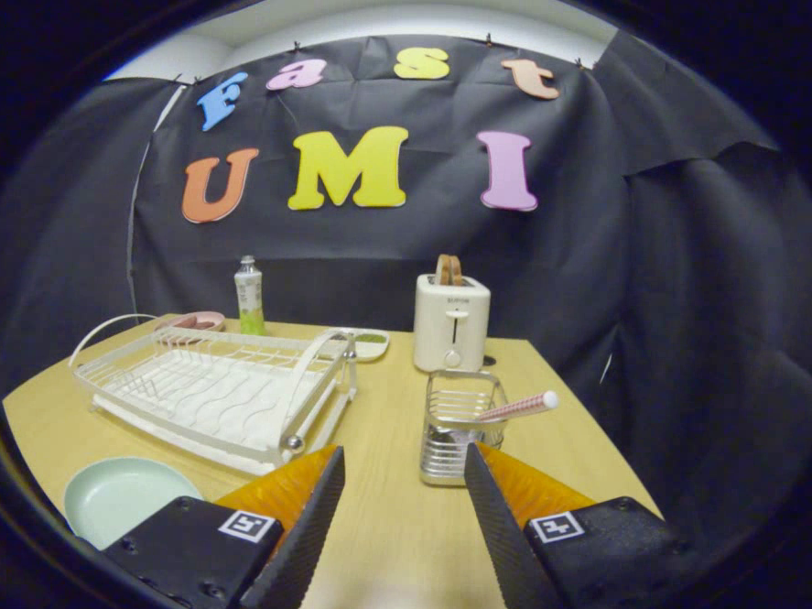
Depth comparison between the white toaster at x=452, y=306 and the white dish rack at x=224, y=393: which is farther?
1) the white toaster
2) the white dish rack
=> 1)
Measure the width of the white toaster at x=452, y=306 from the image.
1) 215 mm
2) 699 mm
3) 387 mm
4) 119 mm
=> 4)
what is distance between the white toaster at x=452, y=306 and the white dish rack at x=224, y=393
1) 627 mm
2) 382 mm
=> 2)
